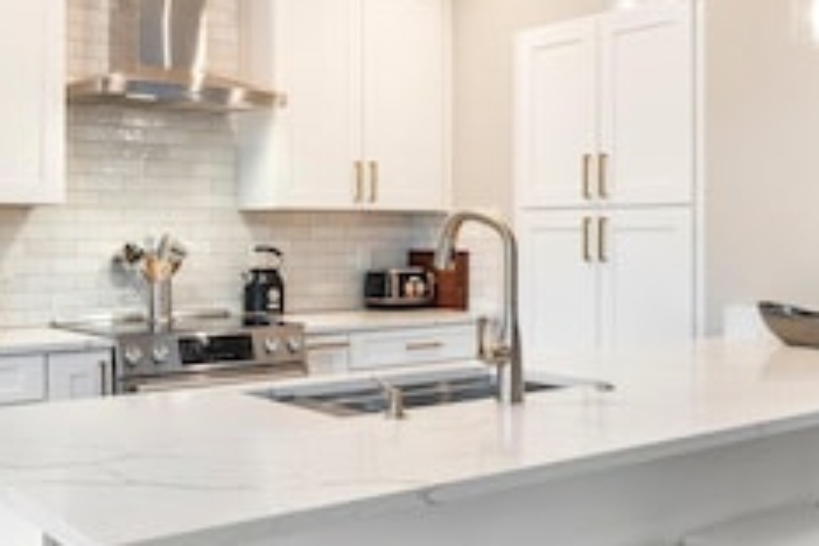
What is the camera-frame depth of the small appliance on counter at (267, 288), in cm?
454.7
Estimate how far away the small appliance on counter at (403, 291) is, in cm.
510.9
